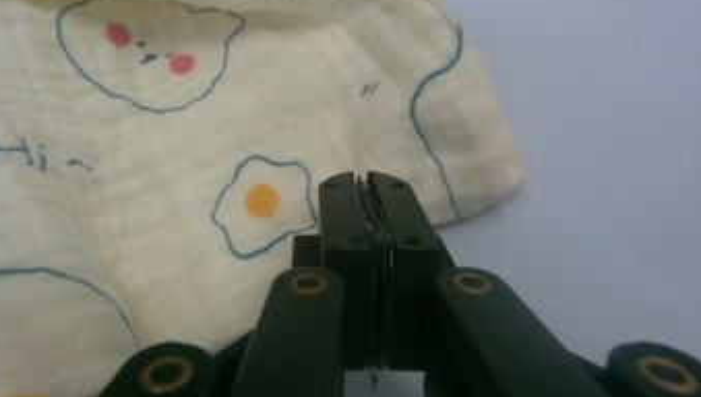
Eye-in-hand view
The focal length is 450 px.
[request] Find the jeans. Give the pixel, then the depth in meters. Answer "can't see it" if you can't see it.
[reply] can't see it
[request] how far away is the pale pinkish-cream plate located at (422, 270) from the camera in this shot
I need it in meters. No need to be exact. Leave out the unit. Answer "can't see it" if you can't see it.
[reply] can't see it
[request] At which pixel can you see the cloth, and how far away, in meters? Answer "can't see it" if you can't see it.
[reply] (94, 143), 0.12 m
